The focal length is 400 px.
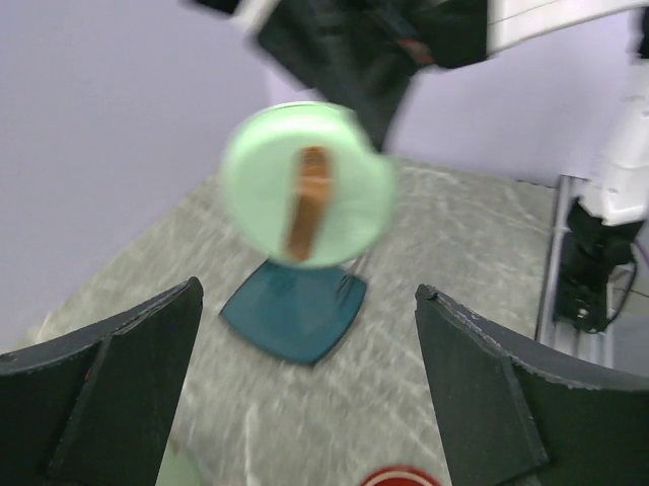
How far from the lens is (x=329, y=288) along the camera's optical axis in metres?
0.612

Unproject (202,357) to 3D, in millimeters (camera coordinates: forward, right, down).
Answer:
(555, -170, 158)

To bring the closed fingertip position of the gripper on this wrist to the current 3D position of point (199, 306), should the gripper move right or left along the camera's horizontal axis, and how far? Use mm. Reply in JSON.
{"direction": "left", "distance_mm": 42}

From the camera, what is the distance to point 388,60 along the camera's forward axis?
0.238 m

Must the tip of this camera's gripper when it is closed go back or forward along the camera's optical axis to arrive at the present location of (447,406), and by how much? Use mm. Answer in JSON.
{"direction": "back", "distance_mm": 38}

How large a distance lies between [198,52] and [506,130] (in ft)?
2.101

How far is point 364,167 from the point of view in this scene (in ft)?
0.732

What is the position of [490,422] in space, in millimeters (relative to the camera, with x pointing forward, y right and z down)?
(83, 35, 37)

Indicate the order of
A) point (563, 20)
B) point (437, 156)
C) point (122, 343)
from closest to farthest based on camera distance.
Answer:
1. point (122, 343)
2. point (563, 20)
3. point (437, 156)

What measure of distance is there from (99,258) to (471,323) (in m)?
0.739

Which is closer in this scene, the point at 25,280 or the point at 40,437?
the point at 40,437

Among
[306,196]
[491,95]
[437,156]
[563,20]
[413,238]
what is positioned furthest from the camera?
[437,156]

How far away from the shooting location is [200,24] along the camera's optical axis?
742mm

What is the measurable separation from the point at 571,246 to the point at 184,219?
0.674 meters

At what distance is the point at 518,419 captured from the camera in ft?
0.234

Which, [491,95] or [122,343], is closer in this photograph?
[122,343]

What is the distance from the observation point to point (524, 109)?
2.559 ft

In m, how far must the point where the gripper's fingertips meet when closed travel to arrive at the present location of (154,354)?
0.058

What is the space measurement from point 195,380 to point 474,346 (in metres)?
0.510

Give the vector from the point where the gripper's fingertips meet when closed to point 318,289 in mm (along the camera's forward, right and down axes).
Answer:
(464, -1, 49)

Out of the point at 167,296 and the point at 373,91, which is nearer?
the point at 167,296

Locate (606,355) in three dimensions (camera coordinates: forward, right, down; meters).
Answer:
(0.531, 0.384, 0.149)

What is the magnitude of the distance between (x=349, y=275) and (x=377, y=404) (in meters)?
0.200

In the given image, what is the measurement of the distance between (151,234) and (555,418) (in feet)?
2.529

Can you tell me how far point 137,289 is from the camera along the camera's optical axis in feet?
2.124

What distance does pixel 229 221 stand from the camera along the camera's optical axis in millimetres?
760

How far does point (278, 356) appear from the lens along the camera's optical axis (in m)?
0.547
